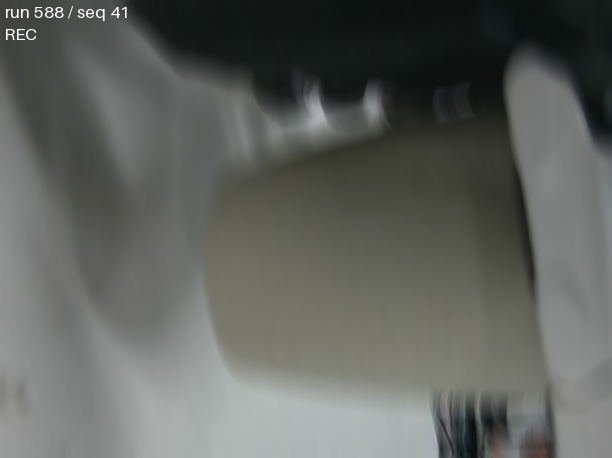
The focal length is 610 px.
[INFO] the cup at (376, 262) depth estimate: 10.8 centimeters.
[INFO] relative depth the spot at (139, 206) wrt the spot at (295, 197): 4.8 centimeters.
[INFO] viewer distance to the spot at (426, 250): 10.5 centimeters.
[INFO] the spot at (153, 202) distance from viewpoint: 17.3 centimeters.
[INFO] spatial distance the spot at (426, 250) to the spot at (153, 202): 9.4 centimeters.
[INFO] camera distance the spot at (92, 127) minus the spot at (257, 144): -9.1 centimeters.
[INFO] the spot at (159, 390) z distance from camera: 17.2 centimeters.
